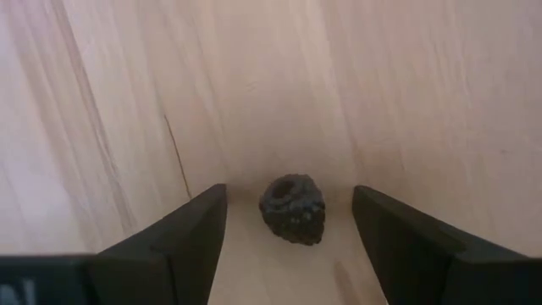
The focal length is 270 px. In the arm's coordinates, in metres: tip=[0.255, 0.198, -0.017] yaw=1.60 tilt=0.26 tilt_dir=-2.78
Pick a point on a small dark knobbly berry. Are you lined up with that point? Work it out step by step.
Small dark knobbly berry: pixel (291, 208)
Going straight down, the gripper lands at: (296, 196)
Gap right in the image ≈ -0.002 m
Gap up in the image ≈ 0.001 m
Image right, in the arm's axes = (cos(yaw), sin(yaw)) = (cos(1.60), sin(1.60)) = (-0.029, 1.000)
Image up, in the arm's axes = (-sin(yaw), cos(yaw)) = (-1.000, -0.029)
Move = gap right * image right + gap up * image up = -0.002 * (-0.029, 1.000) + 0.001 * (-1.000, -0.029) = (-0.001, -0.002) m
Target = tip + move = (0.255, 0.198) + (-0.001, -0.002) = (0.254, 0.196) m
Length of the move = sqrt((-0.001)^2 + (-0.002)^2) = 0.002 m
Lined up (within 0.02 m)? 0.002 < 0.02, so yes
